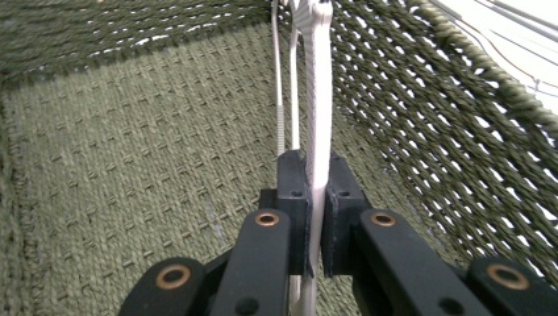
How far off is point column 58, row 177 from whoever took this picture?
1. 0.020 metres
2. 0.094 metres
3. 0.043 metres
4. 0.205 metres

4.

What's the distance to point column 475, row 173 from the camera position?
1. 0.042 metres
2. 0.067 metres
3. 0.106 metres
4. 0.169 metres

4.

Tell me the distance between the camera and point column 128, row 131.
1. 0.388 metres
2. 0.228 metres

2.

